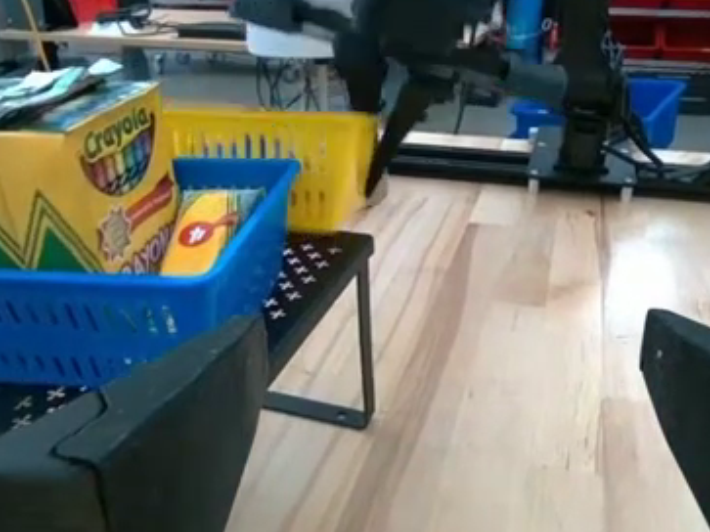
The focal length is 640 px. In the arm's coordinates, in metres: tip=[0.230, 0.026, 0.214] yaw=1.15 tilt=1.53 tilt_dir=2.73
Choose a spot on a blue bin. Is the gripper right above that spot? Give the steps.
Blue bin: at (47, 276)
Going straight down, the gripper lands: below the picture
Error right in the picture ~ -0.132 m
Error up in the picture ~ 0.096 m
Picture right, in the arm's axes = (cos(yaw), sin(yaw)) = (cos(1.15), sin(1.15)) = (0.408, 0.913)
Picture up, in the arm's axes = (-sin(yaw), cos(yaw)) = (-0.913, 0.408)
Move = error right * picture right + error up * picture up = -0.132 * (0.408, 0.913) + 0.096 * (-0.913, 0.408) = (-0.142, -0.081) m
Goal = tip + move = (0.230, 0.026) + (-0.142, -0.081) = (0.088, -0.055) m
Distance to move = sqrt((-0.142)**2 + (-0.081)**2) = 0.163 m
Lined up (within 0.02 m)? 0.163 >= 0.02, so no
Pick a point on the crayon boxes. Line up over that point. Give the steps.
Crayon boxes: at (28, 153)
Going straight down, the gripper lands: below the picture
Error right in the picture ~ -0.137 m
Error up in the picture ~ 0.111 m
Picture right, in the arm's axes = (cos(yaw), sin(yaw)) = (cos(1.15), sin(1.15)) = (0.408, 0.913)
Picture up, in the arm's axes = (-sin(yaw), cos(yaw)) = (-0.913, 0.408)
Move = error right * picture right + error up * picture up = -0.137 * (0.408, 0.913) + 0.111 * (-0.913, 0.408) = (-0.157, -0.080) m
Goal = tip + move = (0.230, 0.026) + (-0.157, -0.080) = (0.073, -0.054) m
Distance to move = sqrt((-0.157)**2 + (-0.080)**2) = 0.176 m
Lined up to begin with (within 0.02 m)? 0.176 >= 0.02, so no
